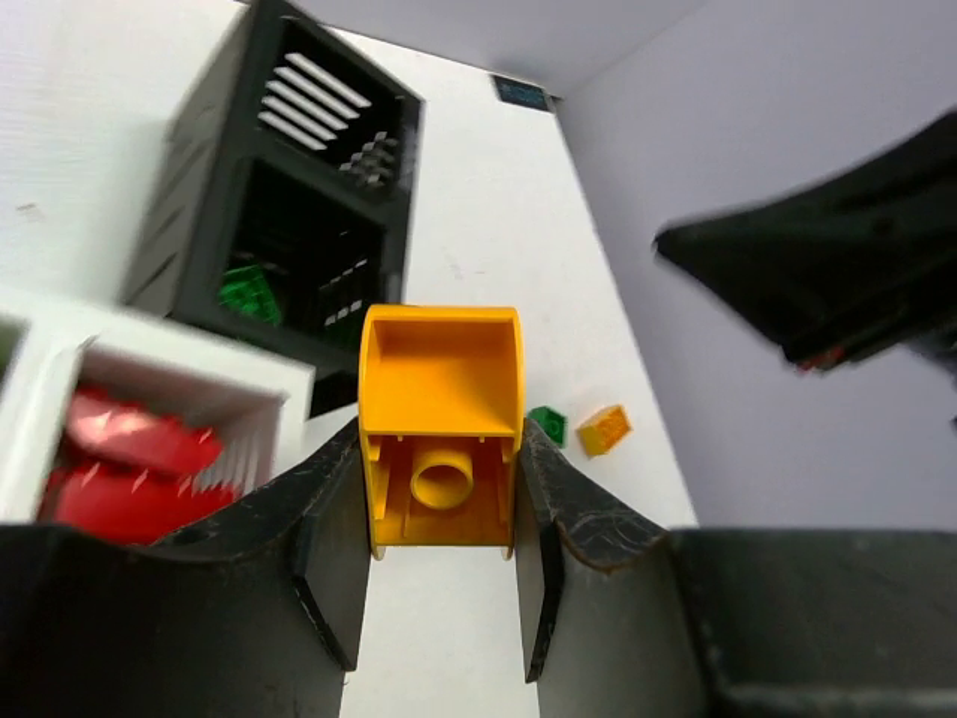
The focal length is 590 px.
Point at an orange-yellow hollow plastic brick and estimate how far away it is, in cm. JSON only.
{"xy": [606, 427], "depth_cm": 60.3}
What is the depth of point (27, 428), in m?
0.18
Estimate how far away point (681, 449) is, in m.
0.78
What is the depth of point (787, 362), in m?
0.27
